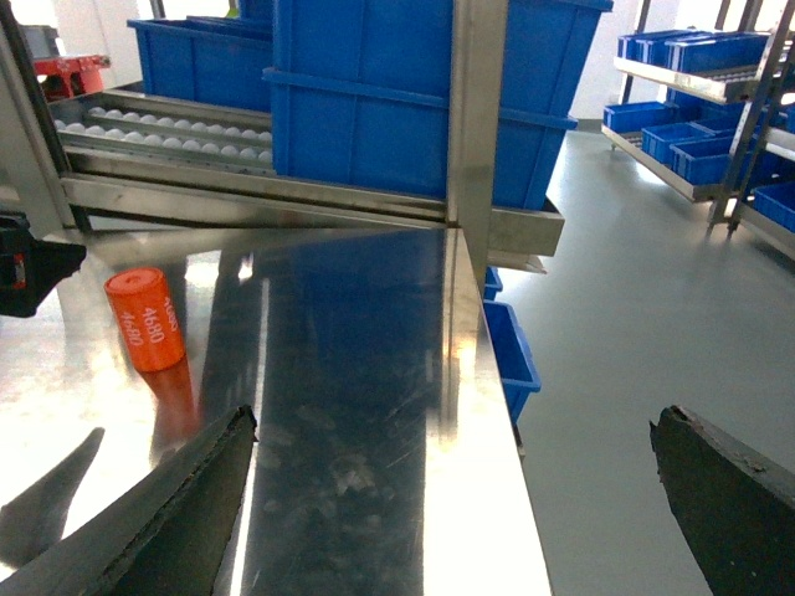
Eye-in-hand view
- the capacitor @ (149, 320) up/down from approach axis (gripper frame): Down: 15.3 centimeters.
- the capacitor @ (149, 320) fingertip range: 39.6 centimeters.
